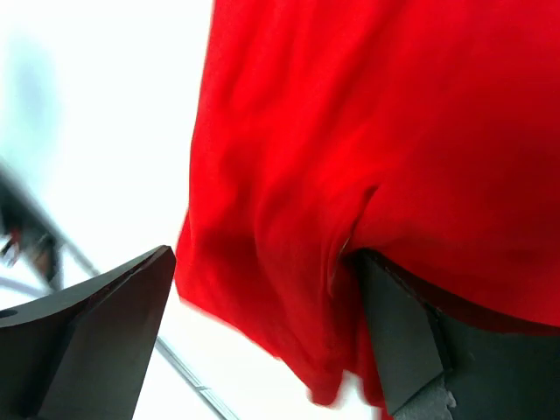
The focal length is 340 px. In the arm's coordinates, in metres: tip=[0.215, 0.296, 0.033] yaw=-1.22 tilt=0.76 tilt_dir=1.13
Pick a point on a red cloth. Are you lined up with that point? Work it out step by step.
Red cloth: at (389, 127)
Spot straight below the gripper: (273, 248)
Error right in the image ≈ 0.044 m
Error up in the image ≈ 0.055 m
Image right, in the arm's axes = (cos(yaw), sin(yaw)) = (cos(-1.22), sin(-1.22)) = (0.344, -0.939)
Image up, in the arm's axes = (-sin(yaw), cos(yaw)) = (0.939, 0.344)
Move = error right × image right + error up × image up = 0.044 × (0.344, -0.939) + 0.055 × (0.939, 0.344) = (0.067, -0.022) m
Goal = tip + move = (0.215, 0.296) + (0.067, -0.022) = (0.282, 0.274) m
Distance to move = √(0.067² + (-0.022)²) = 0.071 m
Lined up (within 0.02 m)? 0.071 ≥ 0.02, so no
